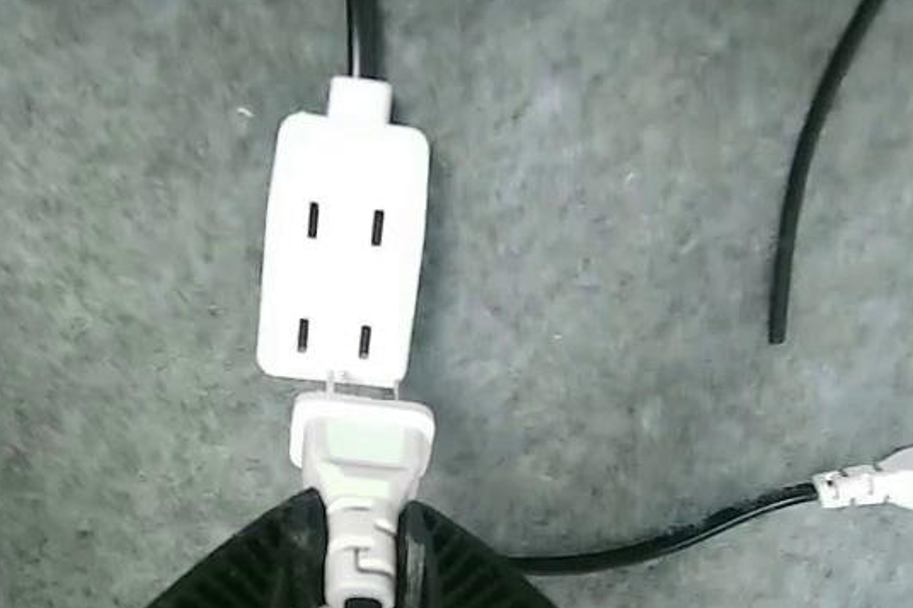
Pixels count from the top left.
In camera terms, the target is the white outlet block at (343, 246): what left/right, up/down and forward/back move should the white two-prong plug at (360, 455) make to get there?
A: left 4 mm / down 38 mm / forward 7 mm B: left 4 mm / up 38 mm / forward 7 mm
B

Does the white outlet block at (343, 246) have a width below 50 mm?
A: Yes B: No
A

